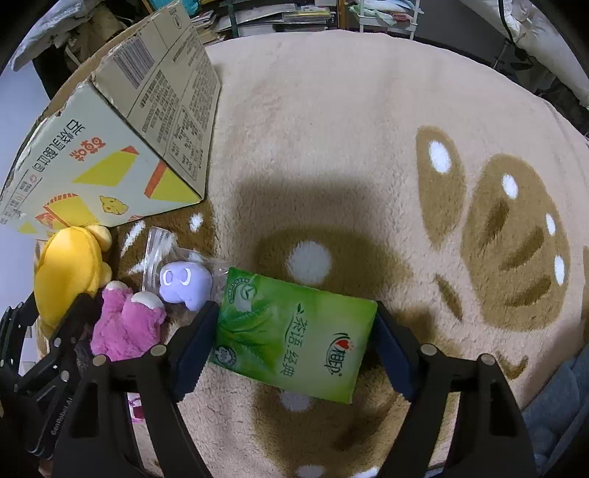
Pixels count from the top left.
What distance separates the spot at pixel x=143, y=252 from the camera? 149 millimeters
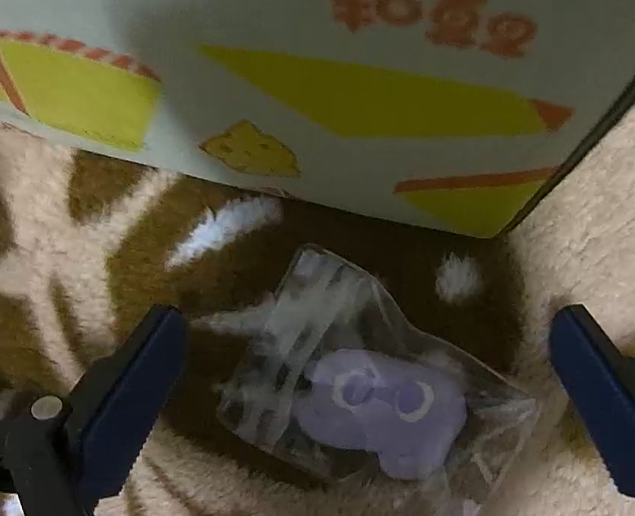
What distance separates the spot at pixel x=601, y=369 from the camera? 81 millimeters
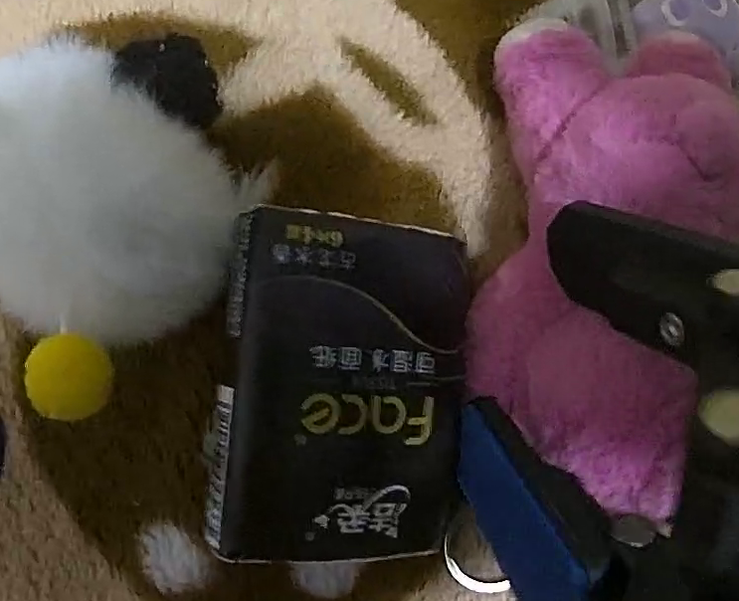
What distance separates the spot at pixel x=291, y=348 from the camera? 106 millimeters
